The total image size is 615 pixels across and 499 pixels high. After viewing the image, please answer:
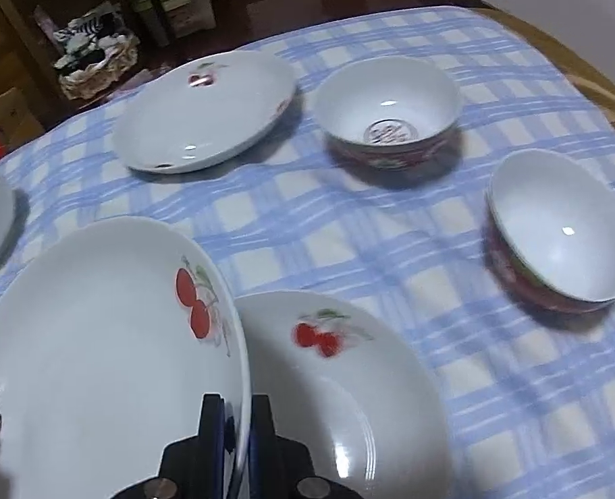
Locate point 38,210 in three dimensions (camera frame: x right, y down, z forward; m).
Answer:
(-0.269, -0.048, 0.360)

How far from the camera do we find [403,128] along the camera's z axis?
1.096 feet

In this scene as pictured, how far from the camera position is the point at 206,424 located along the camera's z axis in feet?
0.306

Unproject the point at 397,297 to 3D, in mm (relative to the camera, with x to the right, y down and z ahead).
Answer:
(56, 28, 254)

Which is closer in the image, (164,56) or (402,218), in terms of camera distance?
(402,218)

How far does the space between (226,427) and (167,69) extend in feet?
3.997

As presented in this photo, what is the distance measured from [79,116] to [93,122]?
41 millimetres

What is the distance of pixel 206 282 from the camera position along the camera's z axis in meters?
0.139

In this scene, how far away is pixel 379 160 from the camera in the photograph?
283mm

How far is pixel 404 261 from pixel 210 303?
0.153 meters

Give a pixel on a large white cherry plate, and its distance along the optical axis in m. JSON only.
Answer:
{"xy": [92, 372], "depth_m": 0.158}

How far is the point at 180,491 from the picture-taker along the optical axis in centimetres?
6.8

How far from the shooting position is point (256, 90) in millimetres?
409

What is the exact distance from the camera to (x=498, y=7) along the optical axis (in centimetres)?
123.6

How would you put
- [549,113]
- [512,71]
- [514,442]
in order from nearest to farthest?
1. [514,442]
2. [549,113]
3. [512,71]

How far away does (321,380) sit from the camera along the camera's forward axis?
0.757ft

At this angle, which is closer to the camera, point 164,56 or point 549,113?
point 549,113

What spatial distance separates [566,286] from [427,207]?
11.4cm
